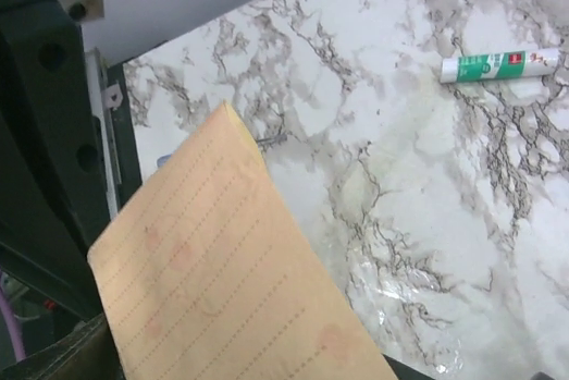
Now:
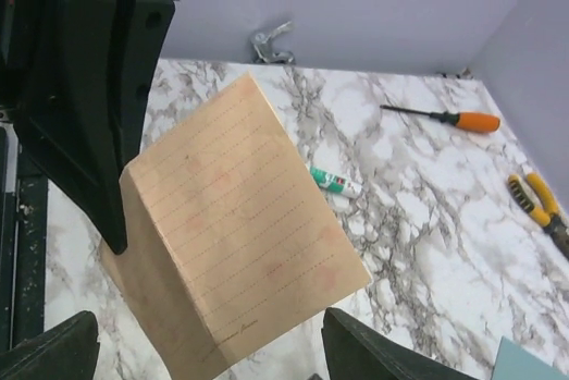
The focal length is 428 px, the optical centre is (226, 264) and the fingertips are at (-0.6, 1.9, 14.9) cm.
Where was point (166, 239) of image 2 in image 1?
[123, 355]
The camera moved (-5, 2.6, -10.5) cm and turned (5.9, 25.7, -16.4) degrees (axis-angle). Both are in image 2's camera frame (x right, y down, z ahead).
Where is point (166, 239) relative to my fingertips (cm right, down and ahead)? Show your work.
Match in image 1: (123, 355)
Lens distortion: small
Corrected for the turn = (123, 355) rotated by (-5.9, -25.7, 16.4) degrees = (-168, 358)
Parallax in x = -168 - 166 = -334 px
Pixels from centre = -168 - 226 = -394 px
Depth = (focal length · move right - pixels from centre · move ahead) / parallax = (428 · (-5) - (-394) · (-10.5)) / (-334) = (-2140 - 4137) / (-334) = -6277 / (-334) = 18.8 cm
Right of the camera = (x - centre x) · depth / focal length = (166 - 226) · 18.8 / 428 = -2.6 cm
Down from the camera = (y - centre y) · depth / focal length = (239 - 264) · 18.8 / 428 = -1.1 cm
From the fingertips = (right, down, depth) - fingertips = (-2.6, -1.1, 18.8) - (-0.6, 1.9, 14.9) = (-2.0, -3.0, 3.9) cm
Would closing now pinch that exact spot? no
